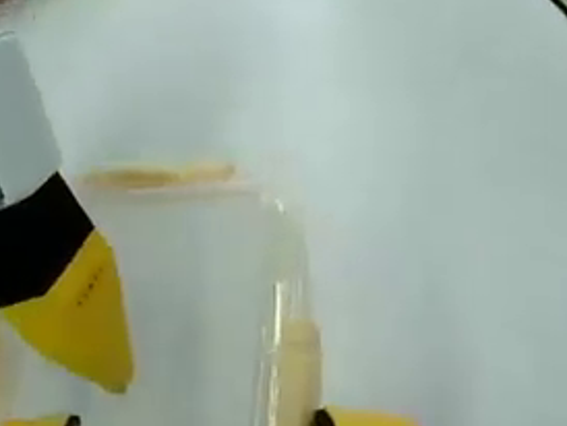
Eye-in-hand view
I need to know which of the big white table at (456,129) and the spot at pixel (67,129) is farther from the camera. spot at pixel (67,129)
